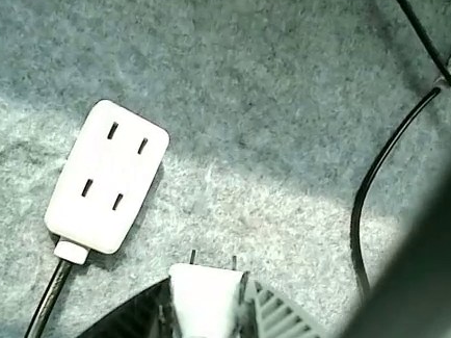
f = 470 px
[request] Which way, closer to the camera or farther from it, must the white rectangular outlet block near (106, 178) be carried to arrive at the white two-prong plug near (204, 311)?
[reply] Closer
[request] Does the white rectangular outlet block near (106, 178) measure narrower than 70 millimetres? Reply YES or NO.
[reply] YES
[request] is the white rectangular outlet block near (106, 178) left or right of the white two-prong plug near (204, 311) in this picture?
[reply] Left
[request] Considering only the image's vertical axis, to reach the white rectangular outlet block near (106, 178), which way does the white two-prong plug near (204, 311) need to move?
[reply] Up
